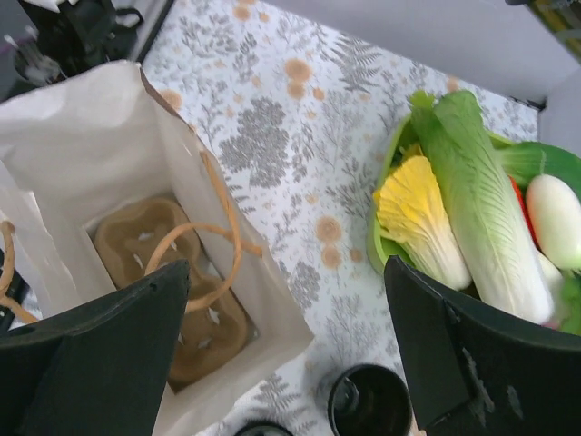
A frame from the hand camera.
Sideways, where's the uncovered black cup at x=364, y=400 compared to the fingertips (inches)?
Something like 3.6 inches to the right.
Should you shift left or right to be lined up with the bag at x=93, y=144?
Left!
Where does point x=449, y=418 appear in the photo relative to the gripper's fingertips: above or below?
Point x=449, y=418 appears below the gripper's fingertips in the photo.
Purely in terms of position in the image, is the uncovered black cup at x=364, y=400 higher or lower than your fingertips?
The uncovered black cup at x=364, y=400 is lower in the image.
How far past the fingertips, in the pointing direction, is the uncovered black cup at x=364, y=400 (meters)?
Roughly 0.032 meters ahead of the tips.
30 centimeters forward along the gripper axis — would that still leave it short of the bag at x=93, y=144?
No.
